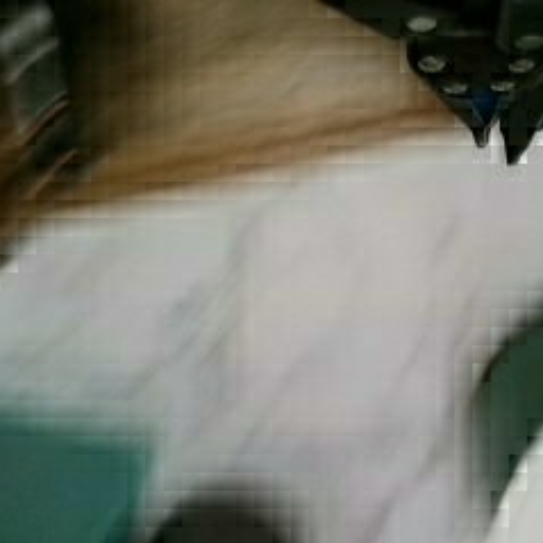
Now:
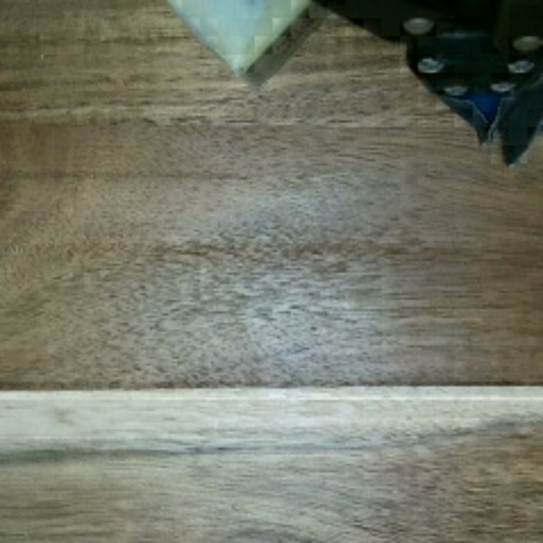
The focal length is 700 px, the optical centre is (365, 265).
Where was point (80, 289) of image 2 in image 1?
out of view
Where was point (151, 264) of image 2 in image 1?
out of view
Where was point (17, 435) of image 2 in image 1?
out of view
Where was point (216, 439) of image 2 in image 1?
out of view
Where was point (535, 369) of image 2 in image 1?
out of view
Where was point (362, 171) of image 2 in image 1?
out of view
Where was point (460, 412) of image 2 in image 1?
out of view
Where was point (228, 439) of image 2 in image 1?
out of view
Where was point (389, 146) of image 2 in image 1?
out of view
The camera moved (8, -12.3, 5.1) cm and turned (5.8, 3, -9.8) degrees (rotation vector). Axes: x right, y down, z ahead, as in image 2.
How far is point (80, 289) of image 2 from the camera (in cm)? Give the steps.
Same point in image 1: out of view, so can't triangulate
Estimated depth ~ 19.3 cm
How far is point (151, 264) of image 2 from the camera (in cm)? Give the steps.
Same point in image 1: out of view, so can't triangulate
Estimated depth ~ 19.2 cm
